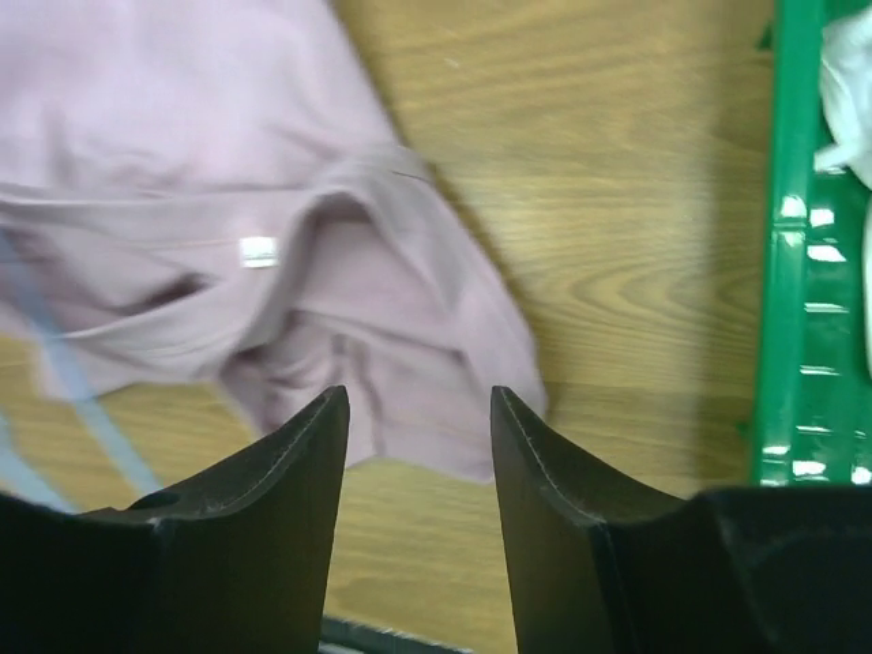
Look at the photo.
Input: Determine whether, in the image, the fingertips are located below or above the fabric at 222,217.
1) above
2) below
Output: 2
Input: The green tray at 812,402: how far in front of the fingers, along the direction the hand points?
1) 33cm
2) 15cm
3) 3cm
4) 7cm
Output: 3
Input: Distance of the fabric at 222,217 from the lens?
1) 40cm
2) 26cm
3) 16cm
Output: 2
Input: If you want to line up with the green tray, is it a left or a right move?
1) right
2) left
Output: 1
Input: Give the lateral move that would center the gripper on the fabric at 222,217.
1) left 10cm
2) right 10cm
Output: 1
